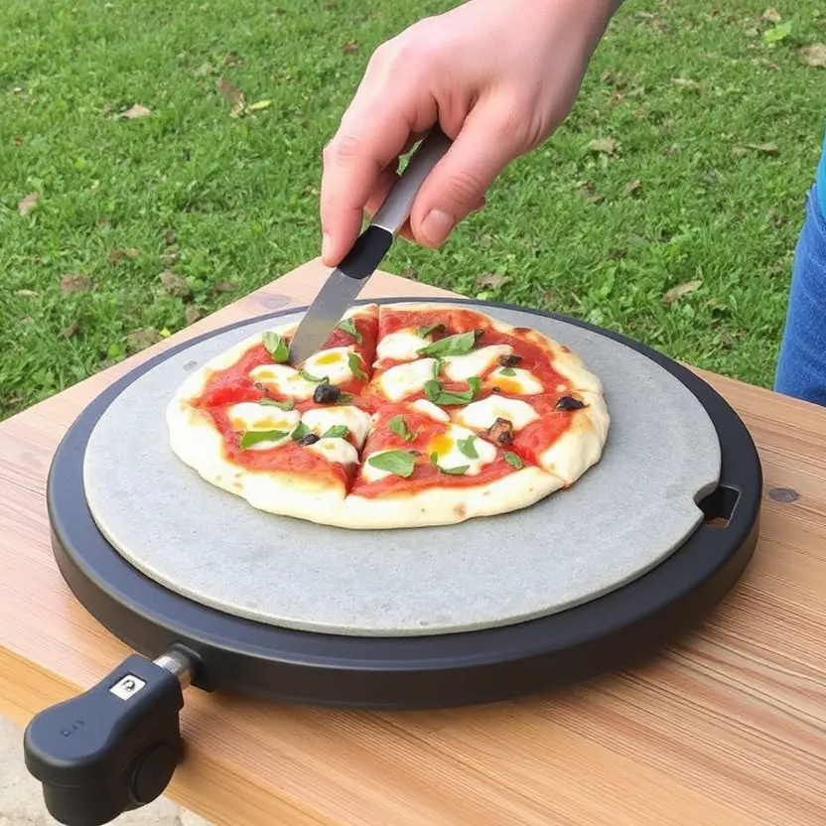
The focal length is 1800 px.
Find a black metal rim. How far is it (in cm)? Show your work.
Position in the image: (414, 654)
Edge pixels: (81, 602), (738, 578)
Size in the image = √((738 − 81)² + (602 − 578)²) = 657 px
Actual size ≈ 30.8 cm
Distance from the camera = focal length × actual size / size in the image = 1800 × 30.8 / 657 = 84.4 cm
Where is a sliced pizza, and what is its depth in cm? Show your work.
Position in the image: (395, 420)
Edge pixels: (171, 428), (605, 413)
Size in the image = √((605 − 171)² + (428 − 413)²) = 434 px
Actual size ≈ 23.8 cm
Distance from the camera = focal length × actual size / size in the image = 1800 × 23.8 / 434 = 98.7 cm
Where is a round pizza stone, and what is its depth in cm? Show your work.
Position in the image: (423, 557)
Edge pixels: (99, 528), (718, 480)
Size in the image = √((718 − 99)² + (528 − 480)²) = 621 px
Actual size ≈ 30.8 cm
Distance from the camera = focal length × actual size / size in the image = 1800 × 30.8 / 621 = 89.3 cm
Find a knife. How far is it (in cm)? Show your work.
Position in the image: (364, 251)
Edge pixels: (293, 362), (442, 133)
Size in the image = √((442 − 293)² + (362 − 133)²) = 273 px
Actual size ≈ 15.7 cm
Distance from the camera = focal length × actual size / size in the image = 1800 × 15.7 / 273 = 103.5 cm
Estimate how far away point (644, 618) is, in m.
0.846
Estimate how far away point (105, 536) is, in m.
0.901
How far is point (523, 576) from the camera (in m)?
0.863
